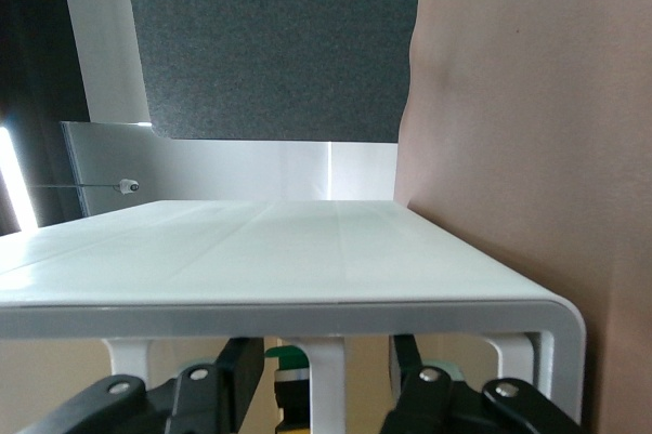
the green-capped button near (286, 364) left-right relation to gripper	Left.
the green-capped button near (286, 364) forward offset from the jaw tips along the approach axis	2.2 in.
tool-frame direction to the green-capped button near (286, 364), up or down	Down.
